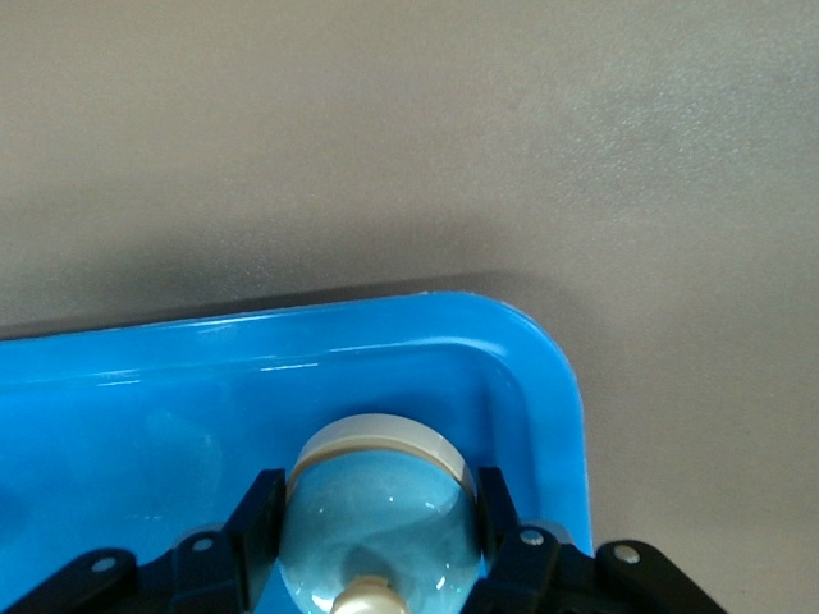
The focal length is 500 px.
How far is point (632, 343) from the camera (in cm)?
16.1
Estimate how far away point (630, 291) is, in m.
0.158
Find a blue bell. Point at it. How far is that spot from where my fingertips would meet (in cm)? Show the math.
Where the fingertips would meet: pixel (379, 489), depth ≈ 16.4 cm
Blue bell: pixel (378, 513), depth ≈ 12.3 cm
Ahead = object depth - fingertip depth = 12.3 - 16.4 = -4.1 cm
Right of the fingertips ≈ 0.2 cm
Down from the fingertips ≈ -0.9 cm
Straight-line distance = sqrt(ahead^2 + right^2 + down^2) = sqrt((-4.1)^2 + 0.2^2 + (-0.9)^2) = 4.2 cm
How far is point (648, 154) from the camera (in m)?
0.149
